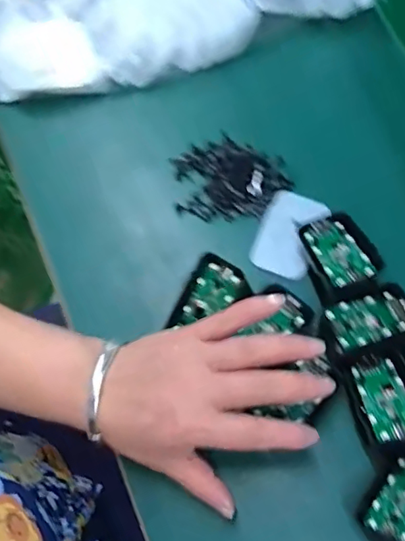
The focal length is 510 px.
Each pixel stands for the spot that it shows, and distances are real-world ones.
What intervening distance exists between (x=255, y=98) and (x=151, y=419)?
304mm

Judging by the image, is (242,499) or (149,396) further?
(242,499)

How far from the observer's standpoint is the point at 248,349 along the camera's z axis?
11.58 inches

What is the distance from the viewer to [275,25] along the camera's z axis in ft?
1.610

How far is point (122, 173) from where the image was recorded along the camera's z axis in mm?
461

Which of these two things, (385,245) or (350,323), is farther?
(385,245)

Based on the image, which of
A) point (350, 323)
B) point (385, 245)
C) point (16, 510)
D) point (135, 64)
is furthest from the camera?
point (135, 64)

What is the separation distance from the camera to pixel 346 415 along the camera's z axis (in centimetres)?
36.1

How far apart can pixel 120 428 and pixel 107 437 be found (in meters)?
0.013

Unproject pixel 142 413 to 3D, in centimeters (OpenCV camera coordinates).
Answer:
(-3.4, 8.2, 28.7)

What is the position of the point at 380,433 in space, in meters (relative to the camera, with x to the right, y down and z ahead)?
(0.115, 0.104, 0.305)

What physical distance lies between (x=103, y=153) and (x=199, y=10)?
14.5cm

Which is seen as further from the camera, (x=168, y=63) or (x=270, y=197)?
(x=168, y=63)

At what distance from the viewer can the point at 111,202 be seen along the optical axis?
1.471 feet

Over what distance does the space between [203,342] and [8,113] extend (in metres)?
0.300

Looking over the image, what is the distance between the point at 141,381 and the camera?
30.1cm

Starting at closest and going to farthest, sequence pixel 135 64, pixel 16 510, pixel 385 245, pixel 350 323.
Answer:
pixel 16 510 < pixel 350 323 < pixel 385 245 < pixel 135 64

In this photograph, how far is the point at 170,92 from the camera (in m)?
0.490

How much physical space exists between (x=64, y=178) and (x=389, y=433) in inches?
12.91

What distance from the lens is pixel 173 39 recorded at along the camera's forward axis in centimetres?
48.7

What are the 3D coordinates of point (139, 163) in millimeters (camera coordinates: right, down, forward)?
(-48, -81, 463)

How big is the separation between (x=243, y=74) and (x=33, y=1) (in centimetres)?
17.0

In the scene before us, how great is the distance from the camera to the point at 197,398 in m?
0.285
